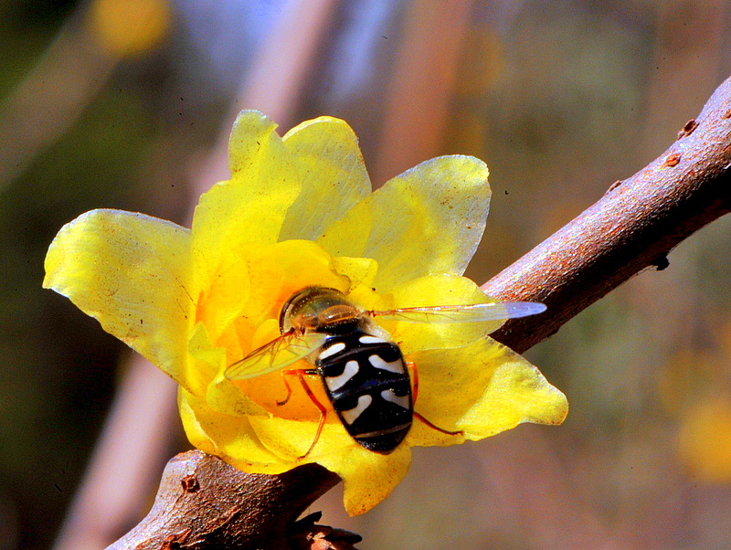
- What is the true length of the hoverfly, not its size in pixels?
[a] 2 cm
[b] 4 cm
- [a] 2 cm
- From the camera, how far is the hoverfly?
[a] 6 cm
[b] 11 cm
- [a] 6 cm
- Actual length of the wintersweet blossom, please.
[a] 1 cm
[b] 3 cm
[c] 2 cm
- [b] 3 cm
